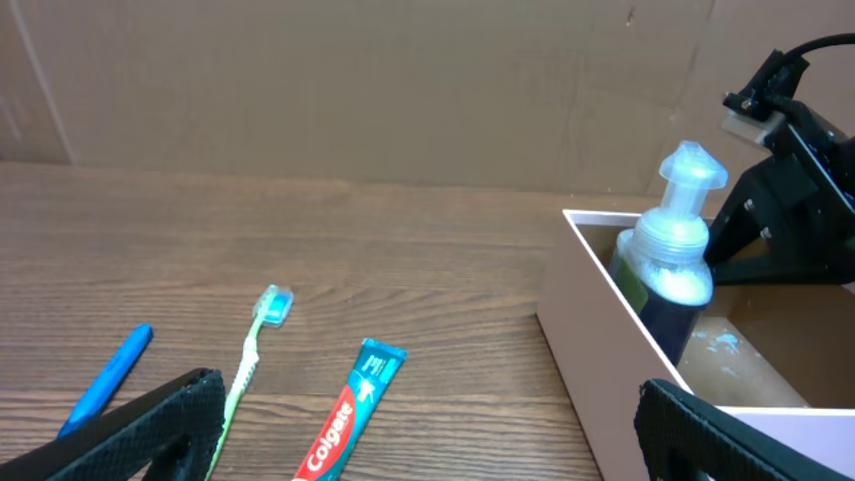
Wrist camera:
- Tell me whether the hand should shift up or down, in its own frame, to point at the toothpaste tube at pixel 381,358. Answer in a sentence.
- To aim directly at the toothpaste tube at pixel 381,358, the end effector must shift, in its own frame, down.
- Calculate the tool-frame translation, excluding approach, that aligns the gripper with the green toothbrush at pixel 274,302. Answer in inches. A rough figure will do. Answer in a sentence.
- In gripper coordinates, pointing the fingers straight at the green toothbrush at pixel 274,302 calls for a shift of 5in to the left and 5in down.
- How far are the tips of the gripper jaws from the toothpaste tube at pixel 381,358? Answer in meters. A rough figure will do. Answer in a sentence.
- Measured from the fingertips, the toothpaste tube at pixel 381,358 is 0.23m away.
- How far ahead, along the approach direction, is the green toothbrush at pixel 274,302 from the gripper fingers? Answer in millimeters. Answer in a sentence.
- The forward offset of the green toothbrush at pixel 274,302 from the gripper's fingertips along the approach axis is 229mm.
